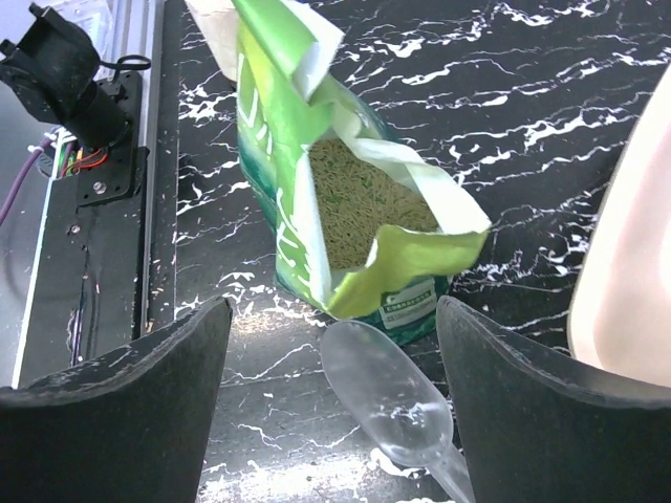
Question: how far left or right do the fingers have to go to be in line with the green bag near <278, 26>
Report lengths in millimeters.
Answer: 18 millimeters to the left or so.

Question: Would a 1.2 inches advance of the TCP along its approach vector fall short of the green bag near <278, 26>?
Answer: yes

